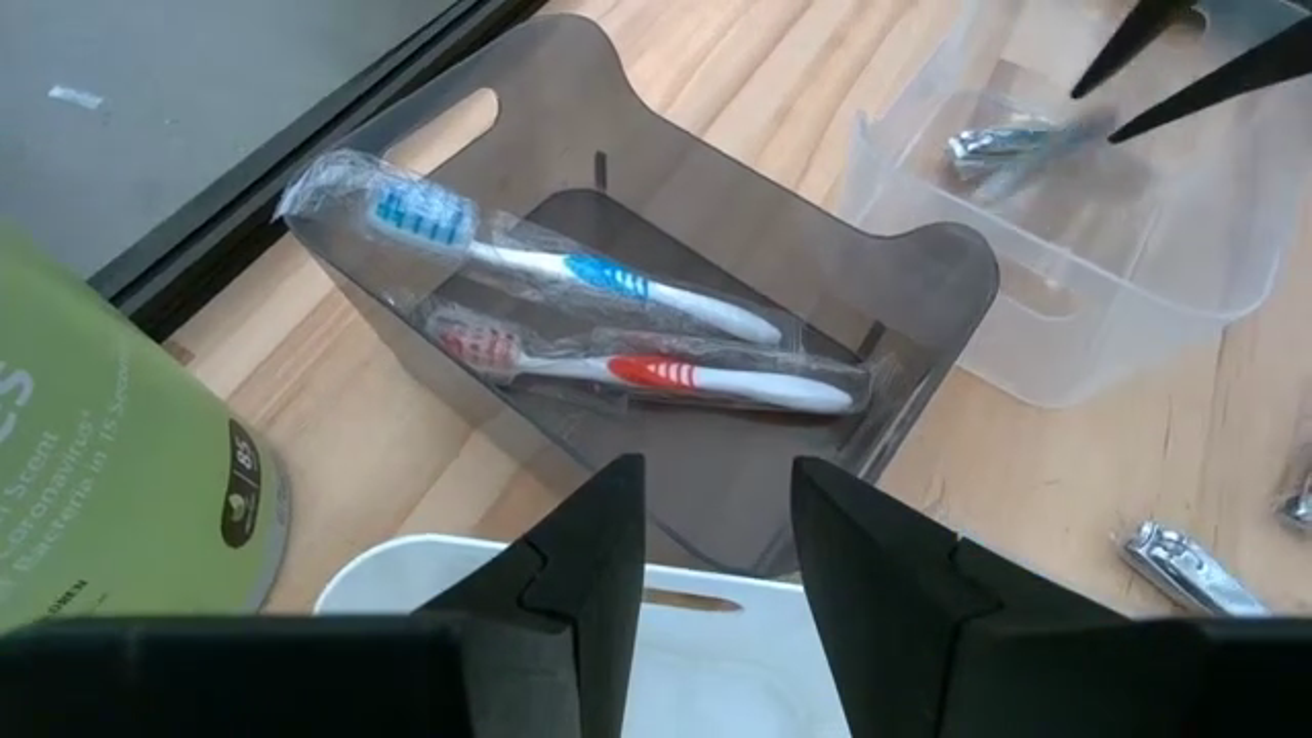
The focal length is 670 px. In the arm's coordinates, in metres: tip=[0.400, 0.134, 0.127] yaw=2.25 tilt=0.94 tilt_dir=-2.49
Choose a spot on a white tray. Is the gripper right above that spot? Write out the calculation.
White tray: at (698, 636)
Where the gripper would land: (681, 634)
Gap right in the image ≈ 0.006 m
Gap up in the image ≈ 0.001 m
Image right, in the arm's axes = (cos(yaw), sin(yaw)) = (cos(2.25), sin(2.25)) = (-0.628, 0.778)
Image up, in the arm's axes = (-sin(yaw), cos(yaw)) = (-0.778, -0.628)
Move = gap right × image right + gap up × image up = 0.006 × (-0.628, 0.778) + 0.001 × (-0.778, -0.628) = (-0.005, 0.004) m
Target = tip + move = (0.400, 0.134) + (-0.005, 0.004) = (0.395, 0.138) m
Length of the move = √((-0.005)² + 0.004²) = 0.006 m
Lined up (within 0.02 m)? 0.006 < 0.02, so yes
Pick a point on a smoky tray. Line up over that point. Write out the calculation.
Smoky tray: at (933, 267)
Where the gripper would land: (681, 634)
Gap right in the image ≈ 0.082 m
Gap up in the image ≈ 0.108 m
Image right, in the arm's axes = (cos(yaw), sin(yaw)) = (cos(2.25), sin(2.25)) = (-0.628, 0.778)
Image up, in the arm's axes = (-sin(yaw), cos(yaw)) = (-0.778, -0.628)
Move = gap right × image right + gap up × image up = 0.082 × (-0.628, 0.778) + 0.108 × (-0.778, -0.628) = (-0.136, -0.004) m
Target = tip + move = (0.400, 0.134) + (-0.136, -0.004) = (0.264, 0.130) m
Length of the move = √((-0.136)² + (-0.004)²) = 0.136 m
Lined up to begin with (within 0.02 m)? 0.136 ≥ 0.02, so no
